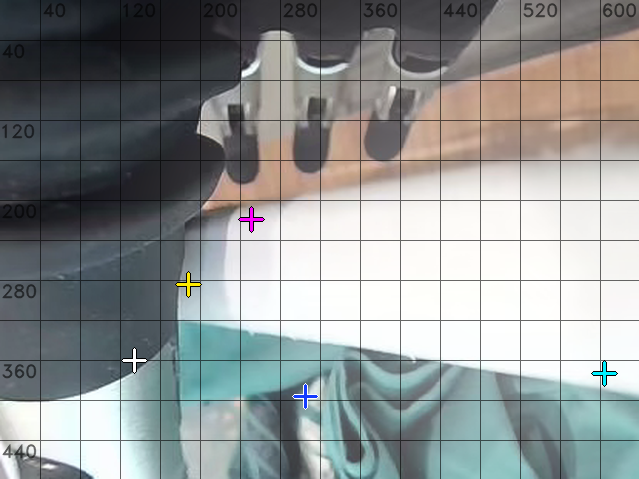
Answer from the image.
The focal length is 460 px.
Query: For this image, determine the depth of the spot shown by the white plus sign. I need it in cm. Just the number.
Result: 7.9
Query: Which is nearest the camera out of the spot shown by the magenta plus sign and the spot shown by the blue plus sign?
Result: spot shown by the magenta plus sign
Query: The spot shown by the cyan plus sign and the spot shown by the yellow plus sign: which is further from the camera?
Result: spot shown by the yellow plus sign
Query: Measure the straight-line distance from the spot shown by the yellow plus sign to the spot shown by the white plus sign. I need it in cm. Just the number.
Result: 3.0
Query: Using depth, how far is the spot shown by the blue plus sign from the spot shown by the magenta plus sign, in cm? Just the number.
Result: 13.2
